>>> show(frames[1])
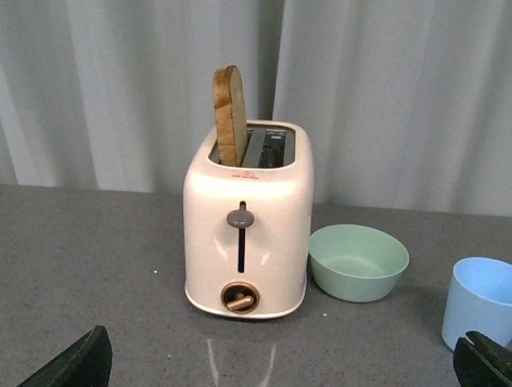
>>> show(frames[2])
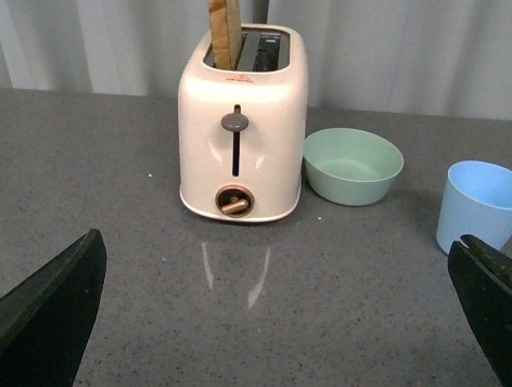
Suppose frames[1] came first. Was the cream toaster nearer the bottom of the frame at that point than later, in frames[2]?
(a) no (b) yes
(b) yes
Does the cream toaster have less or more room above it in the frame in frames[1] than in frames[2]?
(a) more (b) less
(a) more
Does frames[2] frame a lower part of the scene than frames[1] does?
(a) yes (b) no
(a) yes
